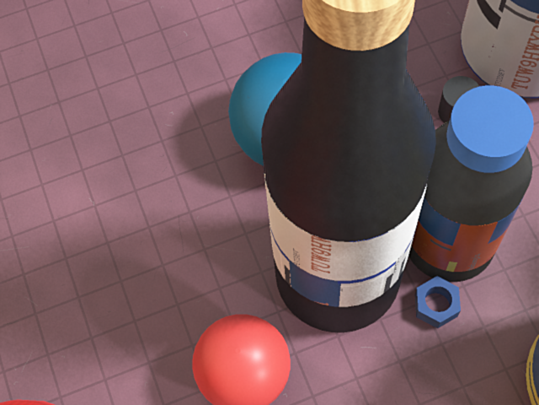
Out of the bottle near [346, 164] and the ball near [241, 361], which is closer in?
The bottle.
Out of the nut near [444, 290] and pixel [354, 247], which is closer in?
Pixel [354, 247].
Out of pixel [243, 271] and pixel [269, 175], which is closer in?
Pixel [269, 175].
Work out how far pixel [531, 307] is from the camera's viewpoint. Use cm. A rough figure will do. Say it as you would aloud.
Forty-four centimetres.
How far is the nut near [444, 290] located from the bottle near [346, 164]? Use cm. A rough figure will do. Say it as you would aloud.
Sixteen centimetres.
